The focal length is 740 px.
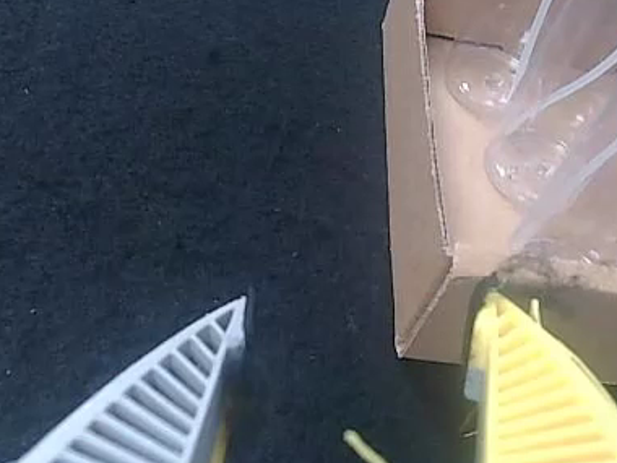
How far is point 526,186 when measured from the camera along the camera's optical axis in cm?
26.4

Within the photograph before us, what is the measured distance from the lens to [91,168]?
9.54 inches

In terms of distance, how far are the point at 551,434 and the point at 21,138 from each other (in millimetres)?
201

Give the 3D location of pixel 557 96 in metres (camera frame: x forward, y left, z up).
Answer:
(0.248, -0.085, 0.046)

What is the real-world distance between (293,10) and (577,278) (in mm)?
191

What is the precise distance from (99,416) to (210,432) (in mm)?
15

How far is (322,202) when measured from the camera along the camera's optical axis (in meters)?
0.251

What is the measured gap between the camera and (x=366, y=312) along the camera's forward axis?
228 mm

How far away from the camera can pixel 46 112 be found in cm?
25.3

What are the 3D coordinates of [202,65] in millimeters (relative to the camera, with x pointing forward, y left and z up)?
(281, 40, 63)

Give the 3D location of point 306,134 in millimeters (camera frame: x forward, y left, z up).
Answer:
(269, 1, 36)

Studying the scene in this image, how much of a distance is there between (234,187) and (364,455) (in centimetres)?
9.7

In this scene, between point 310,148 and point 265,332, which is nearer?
point 265,332

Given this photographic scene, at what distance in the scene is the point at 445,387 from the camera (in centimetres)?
21.7

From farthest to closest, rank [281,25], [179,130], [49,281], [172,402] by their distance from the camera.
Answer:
[281,25]
[179,130]
[49,281]
[172,402]

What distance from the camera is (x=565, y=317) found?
0.579 feet

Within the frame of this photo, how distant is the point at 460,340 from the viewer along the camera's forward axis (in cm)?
20.6

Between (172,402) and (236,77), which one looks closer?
(172,402)

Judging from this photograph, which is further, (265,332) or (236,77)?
(236,77)

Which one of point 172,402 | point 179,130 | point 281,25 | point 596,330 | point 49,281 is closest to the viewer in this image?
point 172,402

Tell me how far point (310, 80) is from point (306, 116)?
0.020 metres

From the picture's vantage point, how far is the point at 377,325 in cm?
22.6

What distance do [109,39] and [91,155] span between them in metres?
0.058
